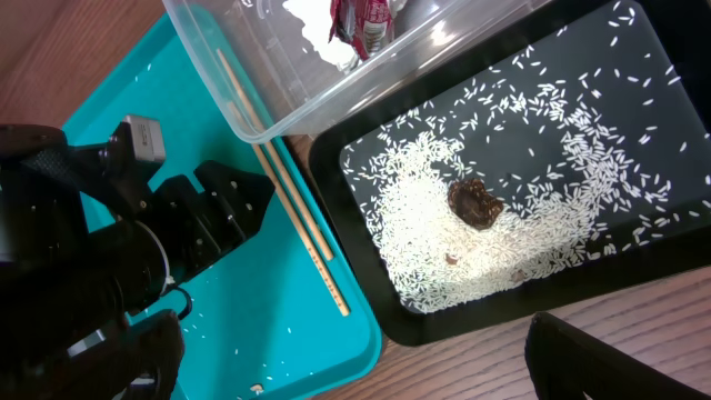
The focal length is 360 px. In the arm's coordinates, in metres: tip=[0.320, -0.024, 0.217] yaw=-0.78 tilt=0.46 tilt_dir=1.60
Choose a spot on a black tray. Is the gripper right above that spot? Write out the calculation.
Black tray: pixel (680, 18)
Spot straight below the gripper: (443, 212)
Offset right in the picture ~ 0.144 m
Offset up in the picture ~ 0.134 m
Picture right, in the arm's axes = (cos(yaw), sin(yaw)) = (cos(-0.78), sin(-0.78)) = (0.711, -0.703)
Picture up, in the arm's axes = (-sin(yaw), cos(yaw)) = (0.703, 0.711)
Move = offset right * picture right + offset up * picture up = 0.144 * (0.711, -0.703) + 0.134 * (0.703, 0.711) = (0.197, -0.006) m
Target = tip + move = (0.320, -0.024) + (0.197, -0.006) = (0.517, -0.030) m
Length of the move = sqrt(0.197**2 + (-0.006)**2) = 0.197 m
Lined up (within 0.02 m)? 0.197 >= 0.02, so no
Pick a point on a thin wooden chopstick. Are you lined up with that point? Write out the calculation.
Thin wooden chopstick: pixel (282, 171)
Spot straight below the gripper: (443, 212)
Offset right in the picture ~ -0.151 m
Offset up in the picture ~ 0.031 m
Picture right, in the arm's axes = (cos(yaw), sin(yaw)) = (cos(-0.78), sin(-0.78)) = (0.711, -0.703)
Picture up, in the arm's axes = (-sin(yaw), cos(yaw)) = (0.703, 0.711)
Move = offset right * picture right + offset up * picture up = -0.151 * (0.711, -0.703) + 0.031 * (0.703, 0.711) = (-0.086, 0.128) m
Target = tip + move = (0.320, -0.024) + (-0.086, 0.128) = (0.234, 0.104) m
Length of the move = sqrt((-0.086)**2 + 0.128**2) = 0.154 m
Lined up (within 0.02 m)? 0.154 >= 0.02, so no
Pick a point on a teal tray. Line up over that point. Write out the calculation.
Teal tray: pixel (270, 337)
Spot straight below the gripper: (443, 212)
Offset right in the picture ~ -0.172 m
Offset up in the picture ~ -0.145 m
Picture right, in the arm's axes = (cos(yaw), sin(yaw)) = (cos(-0.78), sin(-0.78)) = (0.711, -0.703)
Picture up, in the arm's axes = (-sin(yaw), cos(yaw)) = (0.703, 0.711)
Move = offset right * picture right + offset up * picture up = -0.172 * (0.711, -0.703) + (-0.145) * (0.703, 0.711) = (-0.224, 0.018) m
Target = tip + move = (0.320, -0.024) + (-0.224, 0.018) = (0.096, -0.006) m
Length of the move = sqrt((-0.224)**2 + 0.018**2) = 0.225 m
Lined up already (within 0.02 m)? 0.225 >= 0.02, so no
